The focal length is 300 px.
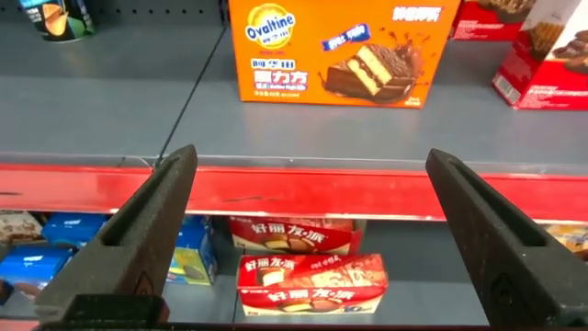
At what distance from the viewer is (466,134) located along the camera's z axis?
262 millimetres

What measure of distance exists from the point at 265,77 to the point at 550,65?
9.73 inches

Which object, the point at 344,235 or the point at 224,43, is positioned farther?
the point at 344,235

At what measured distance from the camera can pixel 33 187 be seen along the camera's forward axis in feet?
0.793

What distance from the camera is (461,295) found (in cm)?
56.7

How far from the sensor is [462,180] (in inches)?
4.02

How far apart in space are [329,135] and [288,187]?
0.061 meters

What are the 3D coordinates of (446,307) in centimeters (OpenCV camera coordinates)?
(28.4, 26.7, 55.3)

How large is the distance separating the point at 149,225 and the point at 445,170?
10.0 cm

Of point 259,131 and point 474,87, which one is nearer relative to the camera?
point 259,131

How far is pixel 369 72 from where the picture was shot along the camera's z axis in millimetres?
271

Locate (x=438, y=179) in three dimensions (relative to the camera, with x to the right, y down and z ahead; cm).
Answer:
(5.6, 0.6, 11.5)

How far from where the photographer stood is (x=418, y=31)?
9.55 inches

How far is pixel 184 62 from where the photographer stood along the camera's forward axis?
0.366 m

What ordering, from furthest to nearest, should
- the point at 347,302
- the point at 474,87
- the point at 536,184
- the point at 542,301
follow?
the point at 347,302
the point at 474,87
the point at 536,184
the point at 542,301

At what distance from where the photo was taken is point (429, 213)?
23.8 cm

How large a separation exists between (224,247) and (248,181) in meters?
0.418

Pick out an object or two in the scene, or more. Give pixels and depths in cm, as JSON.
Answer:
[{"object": "orange box", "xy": [340, 51], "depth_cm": 26.1}, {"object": "shelf", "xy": [303, 188], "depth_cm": 23.7}]
